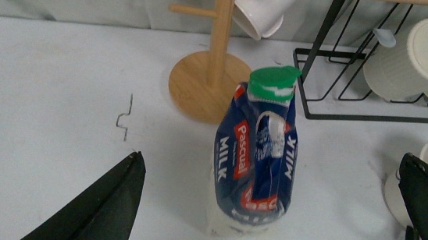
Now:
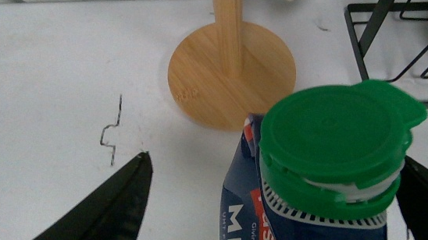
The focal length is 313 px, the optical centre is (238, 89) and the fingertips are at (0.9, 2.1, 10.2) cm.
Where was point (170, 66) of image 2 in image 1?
[170, 77]
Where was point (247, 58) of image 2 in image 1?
[224, 76]
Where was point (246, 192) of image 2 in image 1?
[231, 128]
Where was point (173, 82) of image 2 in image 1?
[172, 87]
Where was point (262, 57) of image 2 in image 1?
[234, 76]
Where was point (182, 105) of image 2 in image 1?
[178, 103]
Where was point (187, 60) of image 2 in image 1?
[182, 74]
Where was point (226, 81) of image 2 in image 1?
[209, 90]
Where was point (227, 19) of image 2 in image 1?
[218, 49]
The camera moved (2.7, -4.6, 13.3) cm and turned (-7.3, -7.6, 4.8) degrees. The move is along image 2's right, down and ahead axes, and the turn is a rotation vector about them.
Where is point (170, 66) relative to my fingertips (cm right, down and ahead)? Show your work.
Same point in image 1: (170, 77)
Lens distortion: small
Without the rotation = (170, 77) rotated by (7.3, 7.6, -4.8) degrees = (210, 41)
Shift in x = 210 - 170 = 40 px
Pixels from centre = 210 - 238 = -28 px
Depth = (focal length · move right - pixels from centre · move ahead) / shift = (313 · 2.7 - (-28) · 13.3) / 40 = (845.1 - (-372.4)) / 40 = 1217.5 / 40 = 30.4 cm
Right of the camera = (x - centre x) · depth / focal length = (170 - 238) · 30.4 / 313 = -6.6 cm
Down from the camera = (y - centre y) · depth / focal length = (66 - 89) · 30.4 / 313 = -2.2 cm
From the fingertips = (right, down, depth) - fingertips = (-6.6, -2.2, 30.4) - (0.9, 2.1, 10.2) = (-7.5, -4.3, 20.2) cm
Between the fingers? no
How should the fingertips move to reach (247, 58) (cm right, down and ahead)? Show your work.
Same point in image 1: (224, 76)
Lens distortion: small
Without the rotation = (224, 76) rotated by (7.3, 7.6, -4.8) degrees = (263, 35)
Shift in y = 35 - 58 = -23 px
Pixels from centre = 35 - 89 = -54 px
Depth = (focal length · move down - pixels from centre · move ahead) / shift = (313 · (-4.6) - (-54) · 13.3) / (-23) = (-1439.8 - (-718.2)) / (-23) = -721.6 / (-23) = 31.4 cm
Right of the camera = (x - centre x) · depth / focal length = (247 - 238) · 31.4 / 313 = 0.9 cm
Down from the camera = (y - centre y) · depth / focal length = (58 - 89) · 31.4 / 313 = -3.1 cm
From the fingertips = (right, down, depth) - fingertips = (0.9, -3.1, 31.4) - (0.9, 2.1, 10.2) = (0.0, -5.2, 21.2) cm
Between the fingers? no
